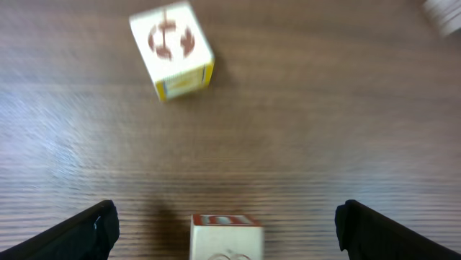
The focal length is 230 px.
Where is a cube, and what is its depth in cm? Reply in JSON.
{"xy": [175, 50], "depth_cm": 10.5}
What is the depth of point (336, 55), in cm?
15.5
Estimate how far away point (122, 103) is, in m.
0.127
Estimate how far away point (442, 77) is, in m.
0.167
